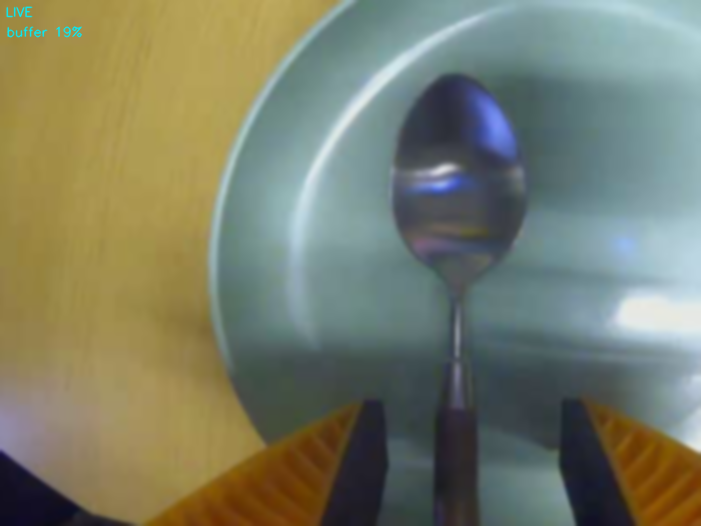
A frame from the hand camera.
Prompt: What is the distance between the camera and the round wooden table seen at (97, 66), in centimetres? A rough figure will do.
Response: 23cm

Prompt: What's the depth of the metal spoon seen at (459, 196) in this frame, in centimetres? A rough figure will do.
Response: 14cm

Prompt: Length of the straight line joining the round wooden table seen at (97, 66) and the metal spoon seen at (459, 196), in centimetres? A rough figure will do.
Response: 19cm

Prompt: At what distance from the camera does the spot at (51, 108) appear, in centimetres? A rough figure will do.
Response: 24cm

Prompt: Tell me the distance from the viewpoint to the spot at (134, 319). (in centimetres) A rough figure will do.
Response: 22cm

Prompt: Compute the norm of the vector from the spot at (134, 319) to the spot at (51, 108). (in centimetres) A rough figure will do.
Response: 13cm

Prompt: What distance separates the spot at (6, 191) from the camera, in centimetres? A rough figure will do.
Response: 25cm

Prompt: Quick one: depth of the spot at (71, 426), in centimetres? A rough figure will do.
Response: 24cm

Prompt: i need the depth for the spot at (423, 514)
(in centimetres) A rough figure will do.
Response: 16cm

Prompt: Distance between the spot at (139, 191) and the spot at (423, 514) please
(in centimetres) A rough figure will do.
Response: 17cm

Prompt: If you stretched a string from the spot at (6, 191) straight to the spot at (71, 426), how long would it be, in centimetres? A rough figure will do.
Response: 13cm

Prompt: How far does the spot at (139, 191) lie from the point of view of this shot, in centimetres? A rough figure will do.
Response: 22cm

